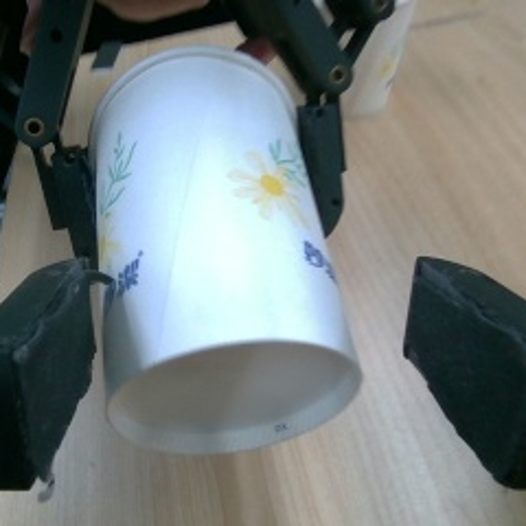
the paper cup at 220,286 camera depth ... 9.1 cm.
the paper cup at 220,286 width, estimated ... 5.0 cm.
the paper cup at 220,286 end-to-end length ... 10.4 cm.
